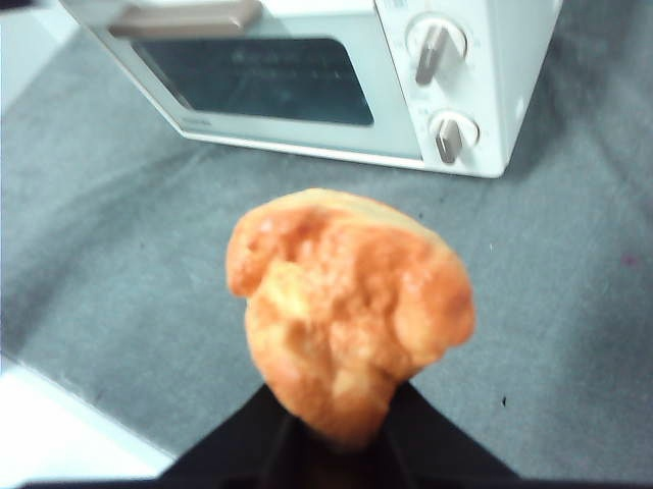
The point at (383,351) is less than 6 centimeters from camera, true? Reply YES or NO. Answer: NO.
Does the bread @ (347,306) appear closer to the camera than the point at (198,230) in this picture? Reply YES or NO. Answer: YES.
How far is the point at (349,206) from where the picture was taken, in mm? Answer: I'd say 96 millimeters.
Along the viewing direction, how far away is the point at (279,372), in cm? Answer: Its depth is about 7.9 centimeters.
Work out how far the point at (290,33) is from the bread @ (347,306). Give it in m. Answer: Close to 0.286 meters.
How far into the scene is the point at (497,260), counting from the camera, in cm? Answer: The depth is 35.7 centimeters.
